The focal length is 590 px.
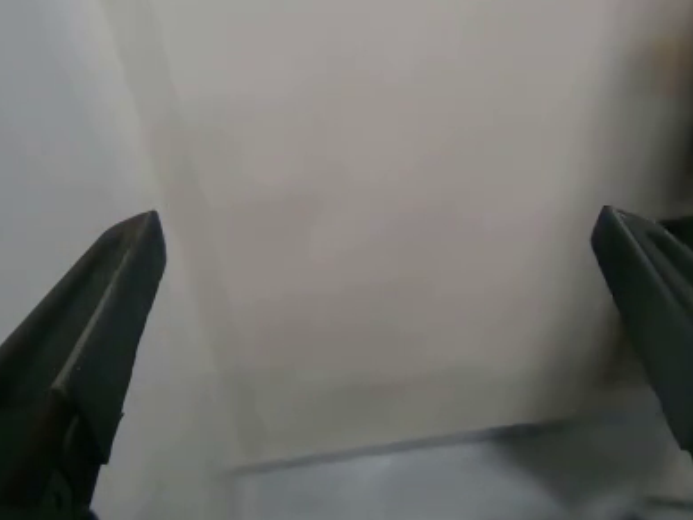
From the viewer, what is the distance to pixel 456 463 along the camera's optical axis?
2.604ft

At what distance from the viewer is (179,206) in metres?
0.47

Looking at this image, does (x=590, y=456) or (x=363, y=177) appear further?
(x=590, y=456)

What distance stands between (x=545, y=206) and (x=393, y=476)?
0.45 meters

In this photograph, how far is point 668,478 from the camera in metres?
0.78

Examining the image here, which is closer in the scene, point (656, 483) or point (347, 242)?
point (347, 242)

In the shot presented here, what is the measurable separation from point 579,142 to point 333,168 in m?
0.20

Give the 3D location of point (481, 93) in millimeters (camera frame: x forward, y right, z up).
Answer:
(428, 99, 123)

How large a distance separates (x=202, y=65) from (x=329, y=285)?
23.1 cm

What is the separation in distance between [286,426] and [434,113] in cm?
41.5

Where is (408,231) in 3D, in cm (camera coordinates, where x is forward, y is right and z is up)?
(50.9, 5.3, 2.5)

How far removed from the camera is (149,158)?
437 mm

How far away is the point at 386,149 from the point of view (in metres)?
0.45

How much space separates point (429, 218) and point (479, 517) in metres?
0.44

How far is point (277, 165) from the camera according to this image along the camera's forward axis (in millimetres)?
451

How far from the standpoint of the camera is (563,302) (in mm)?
600

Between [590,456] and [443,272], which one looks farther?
[590,456]

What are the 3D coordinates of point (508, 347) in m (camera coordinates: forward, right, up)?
(0.644, 0.177, -0.096)

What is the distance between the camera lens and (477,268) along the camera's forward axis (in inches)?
21.60

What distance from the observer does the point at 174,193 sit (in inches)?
18.08

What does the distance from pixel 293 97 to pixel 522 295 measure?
0.31 m
